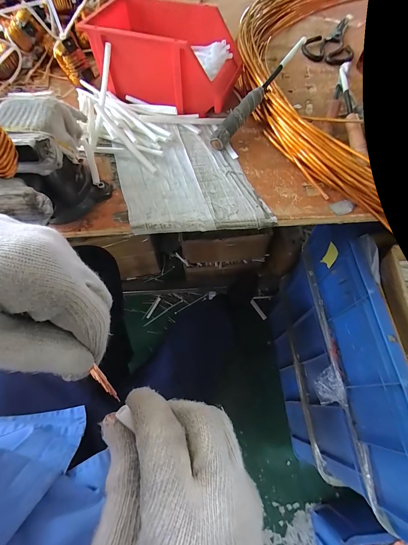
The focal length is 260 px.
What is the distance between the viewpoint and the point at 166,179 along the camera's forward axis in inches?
16.56

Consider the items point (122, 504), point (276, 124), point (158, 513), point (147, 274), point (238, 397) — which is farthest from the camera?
point (147, 274)

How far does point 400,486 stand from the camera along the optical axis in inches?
15.86

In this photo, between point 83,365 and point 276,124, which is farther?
point 276,124

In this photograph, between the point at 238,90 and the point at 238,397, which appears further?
the point at 238,397

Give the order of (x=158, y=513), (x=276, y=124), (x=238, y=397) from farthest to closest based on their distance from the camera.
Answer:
(x=238, y=397) → (x=276, y=124) → (x=158, y=513)

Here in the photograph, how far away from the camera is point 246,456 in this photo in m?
0.930

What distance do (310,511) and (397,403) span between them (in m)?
0.776

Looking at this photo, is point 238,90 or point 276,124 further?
point 238,90

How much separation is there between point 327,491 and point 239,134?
1.145 metres

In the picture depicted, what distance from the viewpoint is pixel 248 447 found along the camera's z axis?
37.31 inches

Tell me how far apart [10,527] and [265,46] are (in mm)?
905

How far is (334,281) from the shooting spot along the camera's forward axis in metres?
0.563

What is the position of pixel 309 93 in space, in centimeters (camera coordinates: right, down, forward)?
(22.3, -37.8, 53.9)

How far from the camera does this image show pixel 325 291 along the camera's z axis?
1.994 feet

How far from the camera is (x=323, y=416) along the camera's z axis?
0.683 m

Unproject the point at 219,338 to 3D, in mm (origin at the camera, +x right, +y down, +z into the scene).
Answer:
(71, 302, 1173)

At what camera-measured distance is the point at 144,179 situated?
1.386ft

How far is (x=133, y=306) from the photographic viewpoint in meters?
1.134

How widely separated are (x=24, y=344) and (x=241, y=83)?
2.039 feet

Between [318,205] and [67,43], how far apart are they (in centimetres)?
53.4

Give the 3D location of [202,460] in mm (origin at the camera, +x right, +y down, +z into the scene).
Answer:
(-1, 103, 139)

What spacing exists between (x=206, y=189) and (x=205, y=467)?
36.7 centimetres
